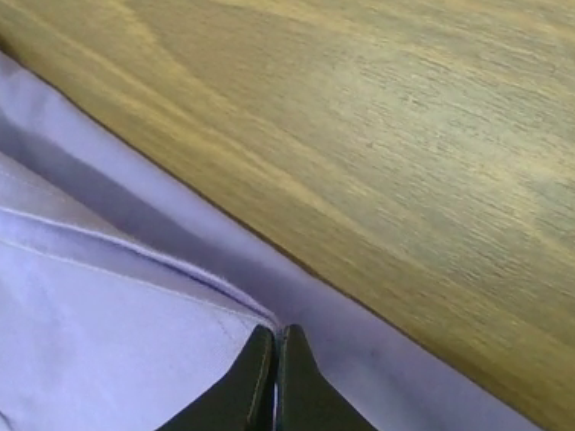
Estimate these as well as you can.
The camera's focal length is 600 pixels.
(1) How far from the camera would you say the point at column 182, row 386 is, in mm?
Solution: 199 millimetres.
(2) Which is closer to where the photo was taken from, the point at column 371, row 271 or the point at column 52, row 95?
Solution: The point at column 371, row 271.
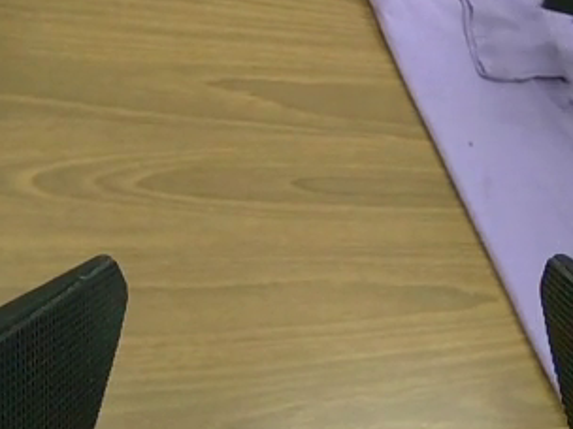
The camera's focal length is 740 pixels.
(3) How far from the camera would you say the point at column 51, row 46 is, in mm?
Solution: 468 millimetres.
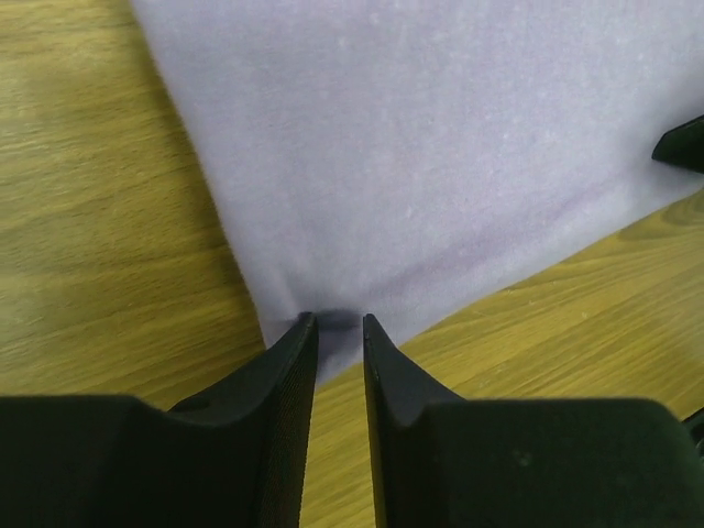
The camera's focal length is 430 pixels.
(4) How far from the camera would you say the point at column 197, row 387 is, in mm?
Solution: 144 millimetres.
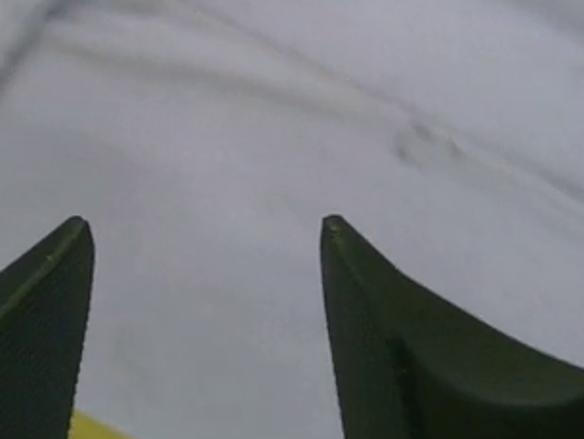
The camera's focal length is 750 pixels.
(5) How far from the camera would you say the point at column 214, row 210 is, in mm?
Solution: 241 millimetres.
